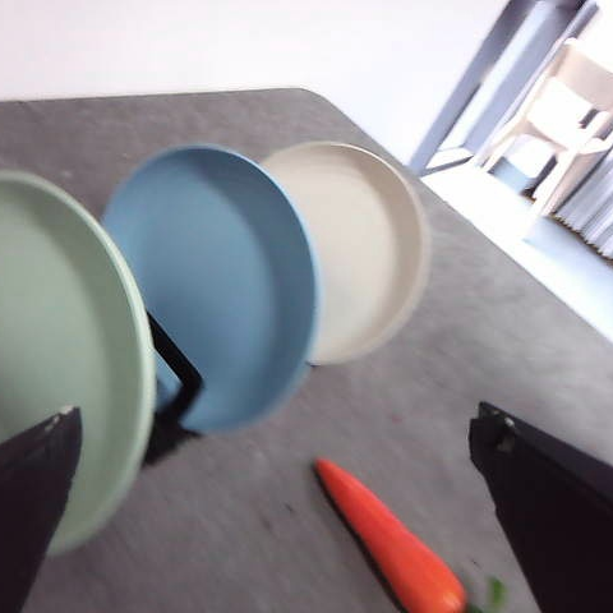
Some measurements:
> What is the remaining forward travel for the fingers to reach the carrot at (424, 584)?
Roughly 20.1 cm ahead of the tips.
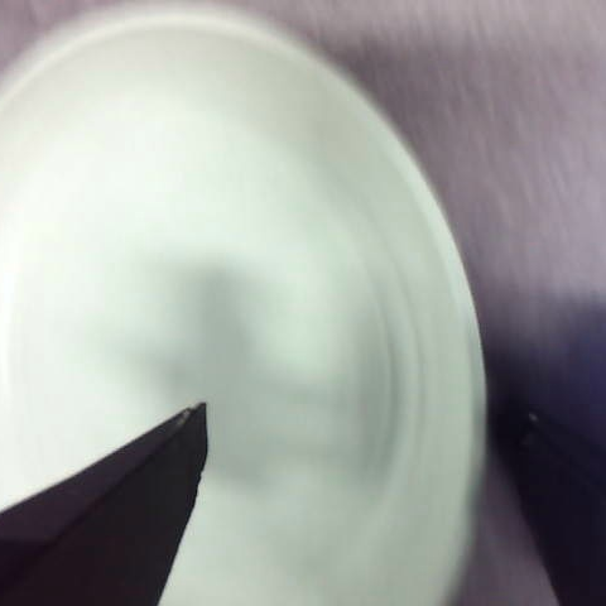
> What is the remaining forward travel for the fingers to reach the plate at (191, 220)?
Roughly 5.2 cm ahead of the tips.
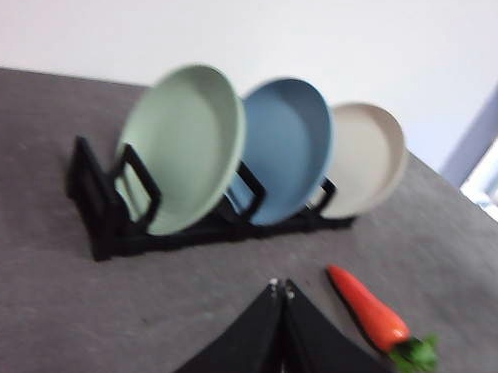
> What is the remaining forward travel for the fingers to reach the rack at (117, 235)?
Roughly 31.9 cm ahead of the tips.
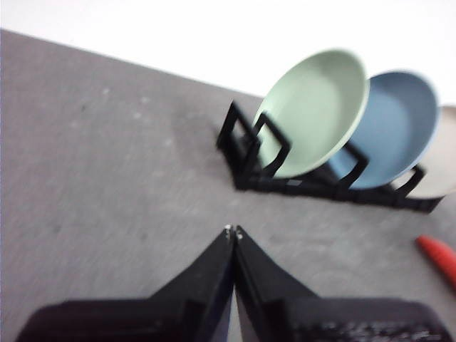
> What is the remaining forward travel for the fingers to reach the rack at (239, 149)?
Roughly 33.9 cm ahead of the tips.
